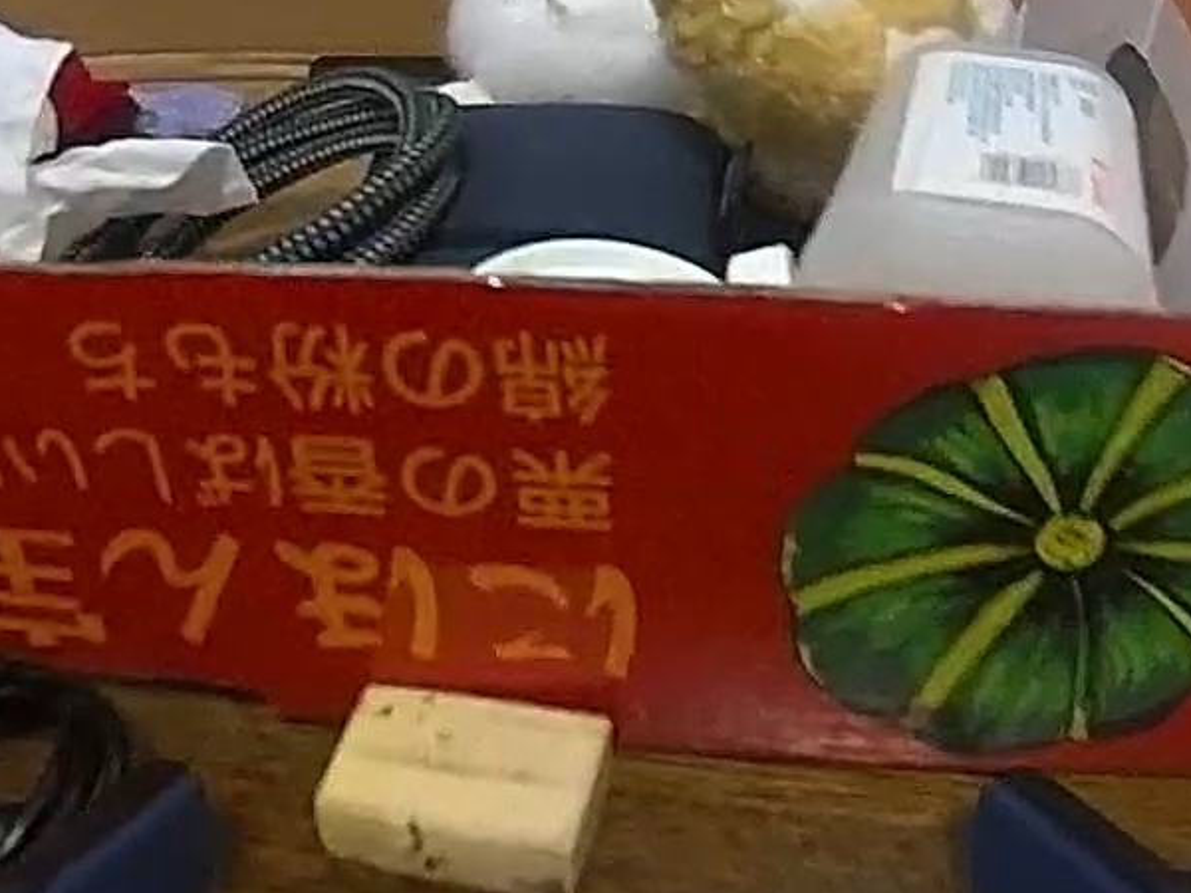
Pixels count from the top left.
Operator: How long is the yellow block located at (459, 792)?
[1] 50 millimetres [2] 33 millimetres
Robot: 2
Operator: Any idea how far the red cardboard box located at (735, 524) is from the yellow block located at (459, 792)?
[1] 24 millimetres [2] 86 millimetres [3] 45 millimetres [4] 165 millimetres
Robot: 3
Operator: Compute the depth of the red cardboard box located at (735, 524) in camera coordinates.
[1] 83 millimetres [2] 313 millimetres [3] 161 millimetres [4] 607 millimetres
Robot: 3
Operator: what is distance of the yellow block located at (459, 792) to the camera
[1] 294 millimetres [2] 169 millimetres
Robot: 2
